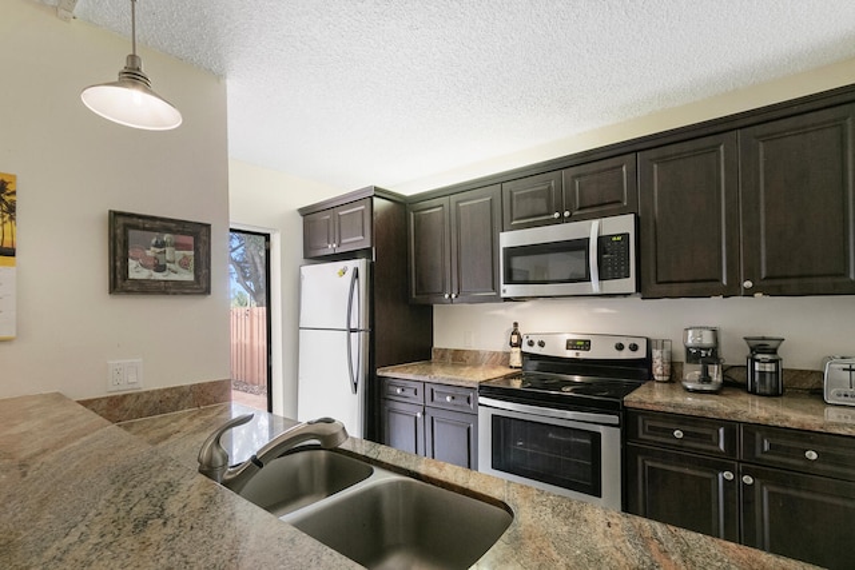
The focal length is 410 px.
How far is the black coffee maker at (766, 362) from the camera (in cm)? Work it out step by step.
Edges: (762, 335), (762, 396)
Physical size: about 28.5 cm
Apparent size = 396 - 335 = 61 px
Distance = focal length * physical size / apparent size = 410 * 28.5 / 61 = 191.6 cm
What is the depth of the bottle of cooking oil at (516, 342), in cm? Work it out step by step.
Edges: (515, 321), (516, 368)
Physical size: about 34.0 cm
Apparent size = sqrt((516 - 515)^2 + (368 - 321)^2) = 47 px
Distance = focal length * physical size / apparent size = 410 * 34.0 / 47 = 296.6 cm
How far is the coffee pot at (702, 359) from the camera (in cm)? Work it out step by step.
Edges: (701, 326), (701, 392)
Physical size: about 33.9 cm
Apparent size = 392 - 326 = 66 px
Distance = focal length * physical size / apparent size = 410 * 33.9 / 66 = 210.6 cm
